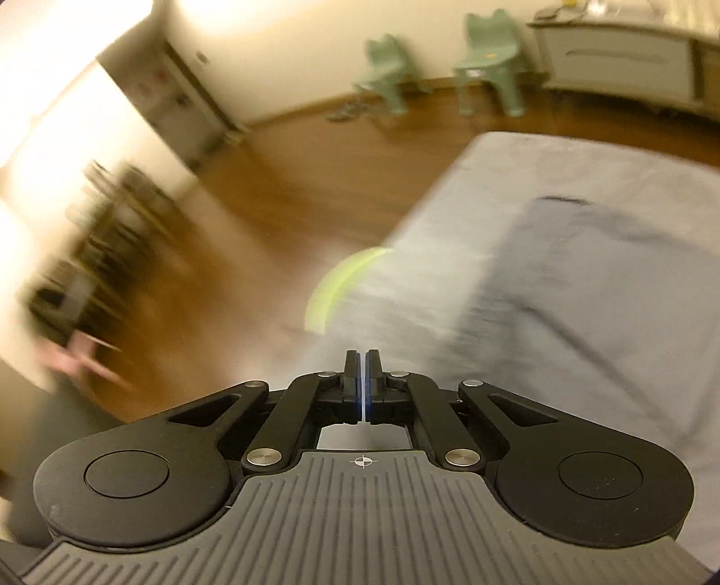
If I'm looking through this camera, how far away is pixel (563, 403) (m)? I'd say 0.193m.
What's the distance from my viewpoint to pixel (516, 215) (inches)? The camera is 13.2in from pixel (516, 215).
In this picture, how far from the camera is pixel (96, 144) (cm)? Maybe 221.0cm.
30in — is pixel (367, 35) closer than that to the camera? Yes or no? no
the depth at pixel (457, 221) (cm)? Approximately 36.6cm.
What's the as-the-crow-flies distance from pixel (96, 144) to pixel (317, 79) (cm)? It comes to 221.9cm.
